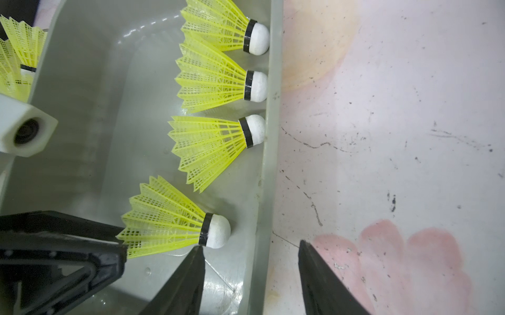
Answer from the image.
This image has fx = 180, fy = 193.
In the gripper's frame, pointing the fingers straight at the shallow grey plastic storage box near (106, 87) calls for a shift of 7.6 in to the left and 2.3 in up.
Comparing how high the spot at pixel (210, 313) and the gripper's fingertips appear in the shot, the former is lower.
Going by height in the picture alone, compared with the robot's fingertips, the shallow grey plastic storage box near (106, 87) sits higher.
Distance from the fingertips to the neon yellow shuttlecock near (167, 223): 3.1 in.
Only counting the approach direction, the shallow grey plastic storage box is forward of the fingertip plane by 7.2 in.
